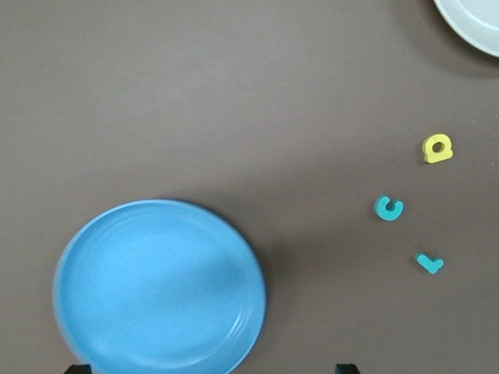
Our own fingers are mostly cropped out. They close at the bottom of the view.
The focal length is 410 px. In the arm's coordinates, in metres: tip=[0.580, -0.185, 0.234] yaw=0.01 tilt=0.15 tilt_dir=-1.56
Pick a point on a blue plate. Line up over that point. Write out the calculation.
Blue plate: at (160, 289)
Where the gripper would land: (228, 228)
Error right in the image ≈ -0.070 m
Error up in the image ≈ -0.065 m
Image right, in the arm's axes = (cos(yaw), sin(yaw)) = (cos(0.01), sin(0.01)) = (1.000, 0.010)
Image up, in the arm's axes = (-sin(yaw), cos(yaw)) = (-0.010, 1.000)
Move = error right × image right + error up × image up = -0.070 × (1.000, 0.010) + (-0.065) × (-0.010, 1.000) = (-0.069, -0.066) m
Target = tip + move = (0.580, -0.185) + (-0.069, -0.066) = (0.511, -0.251) m
Distance to move = √((-0.069)² + (-0.066)²) = 0.095 m
Lined up before the move (within 0.02 m)? 0.095 ≥ 0.02, so no
